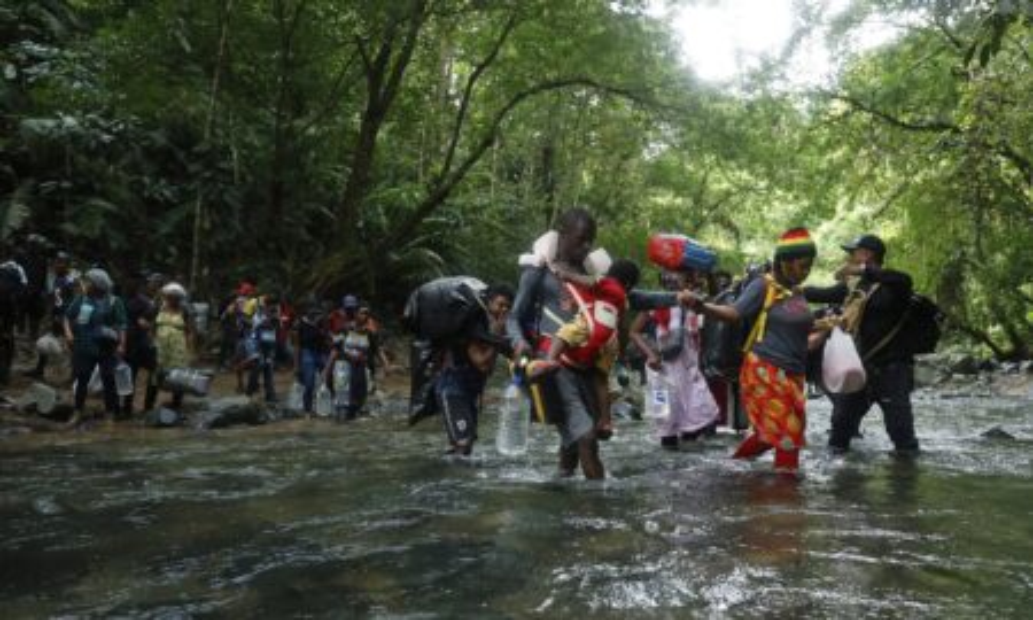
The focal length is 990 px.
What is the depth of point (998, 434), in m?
10.805
